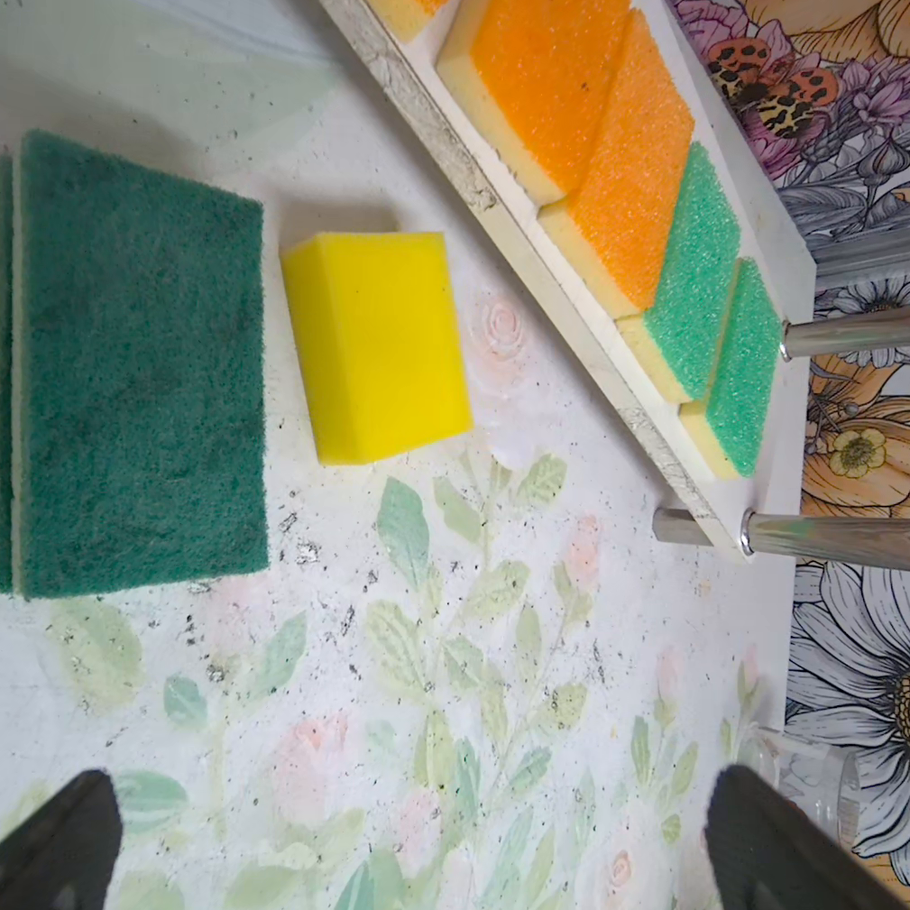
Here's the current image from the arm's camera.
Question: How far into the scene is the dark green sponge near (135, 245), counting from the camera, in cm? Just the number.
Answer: 17.4

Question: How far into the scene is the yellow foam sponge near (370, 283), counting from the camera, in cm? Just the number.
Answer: 24.6

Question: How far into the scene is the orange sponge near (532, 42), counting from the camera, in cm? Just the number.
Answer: 22.8

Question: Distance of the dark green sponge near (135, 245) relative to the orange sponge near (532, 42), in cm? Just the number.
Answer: 16.2

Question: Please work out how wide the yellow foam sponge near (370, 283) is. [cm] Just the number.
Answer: 7.3

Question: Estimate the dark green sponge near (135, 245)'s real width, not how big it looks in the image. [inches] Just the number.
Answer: 2.7

